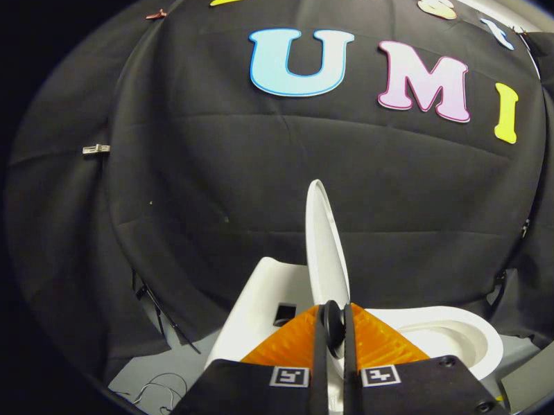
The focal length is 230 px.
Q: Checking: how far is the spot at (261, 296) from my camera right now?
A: Approx. 38.6 cm.
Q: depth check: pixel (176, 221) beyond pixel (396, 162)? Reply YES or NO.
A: YES.
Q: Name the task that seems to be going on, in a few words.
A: Moving a thin white lid-like piece
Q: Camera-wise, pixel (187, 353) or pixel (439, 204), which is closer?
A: Pixel (439, 204).
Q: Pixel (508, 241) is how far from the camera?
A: Approx. 63.1 cm.
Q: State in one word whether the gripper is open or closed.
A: Closed
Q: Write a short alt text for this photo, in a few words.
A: Gripper by white objects, colourful letters on black cloth
